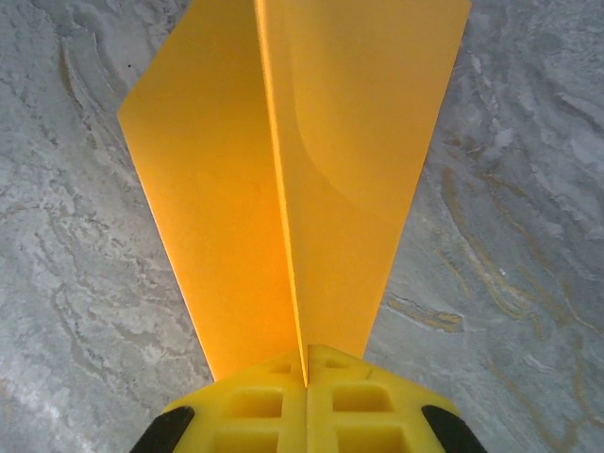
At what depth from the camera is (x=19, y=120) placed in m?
0.113

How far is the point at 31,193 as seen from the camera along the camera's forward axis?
0.107m

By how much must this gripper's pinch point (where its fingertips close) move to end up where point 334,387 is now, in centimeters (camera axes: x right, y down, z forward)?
(0.5, -0.5, -2.3)

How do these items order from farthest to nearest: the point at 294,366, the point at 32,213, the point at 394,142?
the point at 394,142 → the point at 32,213 → the point at 294,366

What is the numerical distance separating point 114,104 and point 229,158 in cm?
4.2

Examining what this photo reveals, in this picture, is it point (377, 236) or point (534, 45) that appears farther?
point (534, 45)

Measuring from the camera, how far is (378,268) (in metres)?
0.114

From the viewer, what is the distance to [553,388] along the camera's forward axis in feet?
0.358

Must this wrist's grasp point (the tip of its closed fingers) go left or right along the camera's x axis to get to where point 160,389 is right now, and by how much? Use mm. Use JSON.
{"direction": "left", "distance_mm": 39}

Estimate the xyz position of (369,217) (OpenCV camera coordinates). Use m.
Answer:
(0.021, -0.003, 0.118)

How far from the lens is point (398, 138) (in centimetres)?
12.7

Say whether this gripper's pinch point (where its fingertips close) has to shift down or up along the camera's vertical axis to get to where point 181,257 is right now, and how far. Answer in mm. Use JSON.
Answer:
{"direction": "up", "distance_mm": 27}

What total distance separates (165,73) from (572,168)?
0.147m

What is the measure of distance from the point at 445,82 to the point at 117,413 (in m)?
0.149

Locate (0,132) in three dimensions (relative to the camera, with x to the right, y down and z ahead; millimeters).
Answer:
(-92, -29, 111)

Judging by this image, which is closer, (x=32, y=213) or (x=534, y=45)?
(x=32, y=213)

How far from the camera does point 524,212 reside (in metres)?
0.124

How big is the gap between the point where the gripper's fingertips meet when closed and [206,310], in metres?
0.033

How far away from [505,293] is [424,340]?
0.031 metres

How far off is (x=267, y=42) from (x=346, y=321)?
0.325 feet

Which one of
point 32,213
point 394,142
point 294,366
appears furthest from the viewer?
point 394,142

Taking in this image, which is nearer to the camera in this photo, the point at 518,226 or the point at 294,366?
the point at 294,366

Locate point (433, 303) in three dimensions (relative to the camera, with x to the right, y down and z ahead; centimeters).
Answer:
(4.0, 2.3, 11.2)

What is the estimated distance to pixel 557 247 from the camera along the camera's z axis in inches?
4.81

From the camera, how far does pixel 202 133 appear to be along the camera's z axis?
0.118 m

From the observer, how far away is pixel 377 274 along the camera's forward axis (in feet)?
0.371

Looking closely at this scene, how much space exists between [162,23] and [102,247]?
3.22 inches
